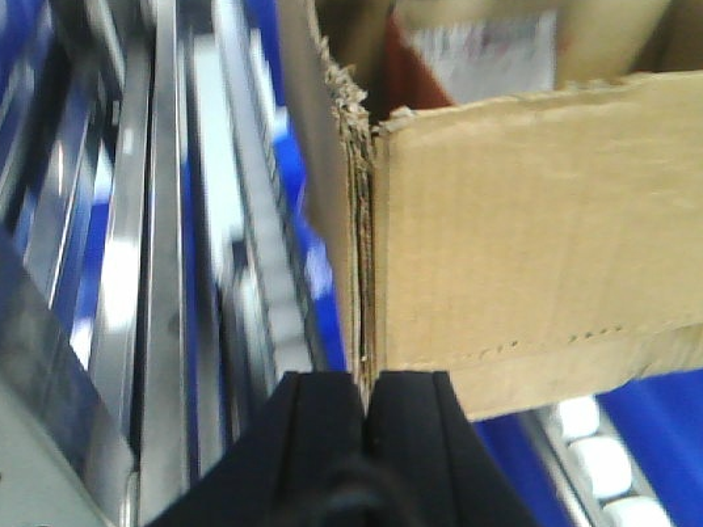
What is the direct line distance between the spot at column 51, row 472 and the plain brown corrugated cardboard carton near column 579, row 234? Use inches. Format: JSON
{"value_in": 9}
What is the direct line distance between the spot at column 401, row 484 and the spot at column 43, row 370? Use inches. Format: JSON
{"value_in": 7}
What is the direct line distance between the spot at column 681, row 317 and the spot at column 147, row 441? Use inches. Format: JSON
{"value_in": 11}
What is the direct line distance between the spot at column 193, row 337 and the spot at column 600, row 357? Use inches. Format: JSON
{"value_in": 9}
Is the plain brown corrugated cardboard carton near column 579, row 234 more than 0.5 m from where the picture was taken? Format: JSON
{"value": false}
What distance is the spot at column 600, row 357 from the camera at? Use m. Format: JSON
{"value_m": 0.33}
